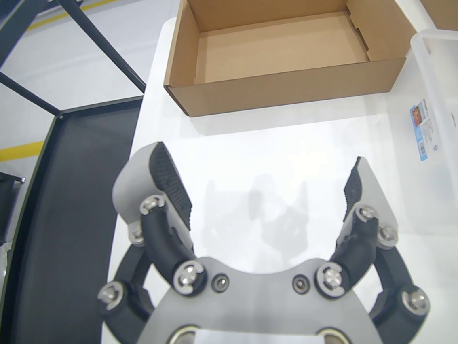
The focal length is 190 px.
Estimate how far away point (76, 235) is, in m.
0.406
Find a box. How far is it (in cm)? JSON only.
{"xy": [280, 19], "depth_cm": 35.9}
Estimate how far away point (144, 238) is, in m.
0.076
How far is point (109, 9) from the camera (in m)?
1.349
